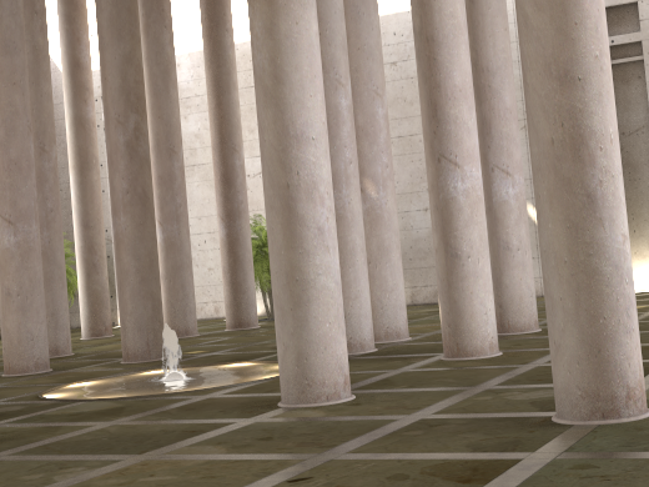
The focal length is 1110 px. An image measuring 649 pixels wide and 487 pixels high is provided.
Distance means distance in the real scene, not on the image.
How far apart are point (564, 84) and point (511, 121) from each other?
960cm

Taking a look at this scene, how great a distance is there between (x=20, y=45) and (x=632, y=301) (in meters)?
14.4

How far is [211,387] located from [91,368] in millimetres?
5862

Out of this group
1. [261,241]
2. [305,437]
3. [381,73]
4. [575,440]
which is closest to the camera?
[575,440]

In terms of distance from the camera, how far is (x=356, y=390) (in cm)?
1341

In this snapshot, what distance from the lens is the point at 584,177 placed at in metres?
9.47

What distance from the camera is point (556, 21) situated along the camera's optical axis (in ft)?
31.2

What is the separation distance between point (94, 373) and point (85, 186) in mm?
11655

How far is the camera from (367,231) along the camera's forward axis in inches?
779

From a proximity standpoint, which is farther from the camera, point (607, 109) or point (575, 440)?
point (607, 109)

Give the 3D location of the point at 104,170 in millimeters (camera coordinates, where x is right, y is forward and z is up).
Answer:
(-7063, 35892, 2362)

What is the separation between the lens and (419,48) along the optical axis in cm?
1586

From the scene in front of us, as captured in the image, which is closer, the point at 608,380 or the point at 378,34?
the point at 608,380

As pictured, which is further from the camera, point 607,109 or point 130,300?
point 130,300

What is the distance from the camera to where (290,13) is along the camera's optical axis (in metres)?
12.4

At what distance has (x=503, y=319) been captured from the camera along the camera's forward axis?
19.0 meters

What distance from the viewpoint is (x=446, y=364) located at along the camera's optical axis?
603 inches

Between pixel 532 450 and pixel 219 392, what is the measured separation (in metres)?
6.67

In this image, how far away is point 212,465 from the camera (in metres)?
9.38

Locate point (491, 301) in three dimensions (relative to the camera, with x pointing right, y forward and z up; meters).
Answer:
(2.38, 15.79, -0.83)

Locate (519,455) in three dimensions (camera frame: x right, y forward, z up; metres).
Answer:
(1.49, 8.46, -1.61)

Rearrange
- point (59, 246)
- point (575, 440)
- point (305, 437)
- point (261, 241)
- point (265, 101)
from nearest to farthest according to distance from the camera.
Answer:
point (575, 440) → point (305, 437) → point (265, 101) → point (59, 246) → point (261, 241)

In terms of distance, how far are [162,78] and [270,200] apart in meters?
14.9
